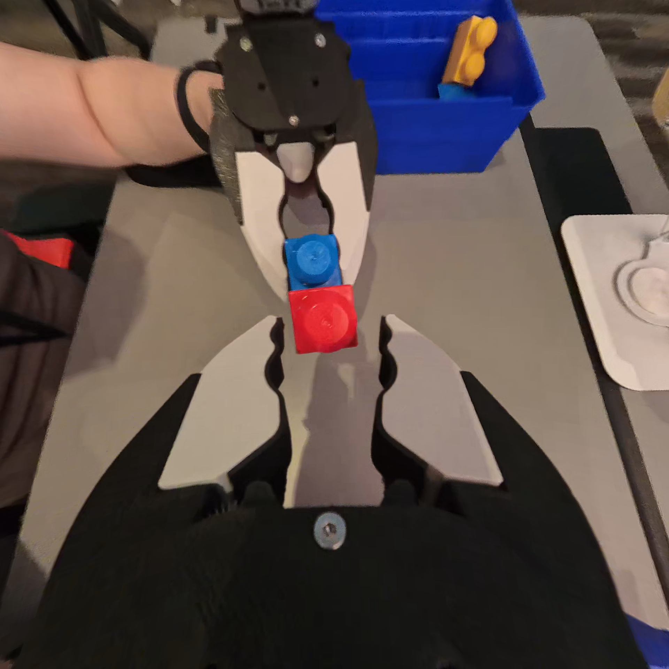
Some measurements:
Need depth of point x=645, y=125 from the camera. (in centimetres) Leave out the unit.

145.1

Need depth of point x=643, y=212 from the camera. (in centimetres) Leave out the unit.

37.6

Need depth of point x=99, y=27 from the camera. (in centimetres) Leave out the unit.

103.0

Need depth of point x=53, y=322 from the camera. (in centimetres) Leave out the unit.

34.5

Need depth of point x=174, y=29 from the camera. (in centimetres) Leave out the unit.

48.5

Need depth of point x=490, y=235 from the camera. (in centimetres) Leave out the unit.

36.3

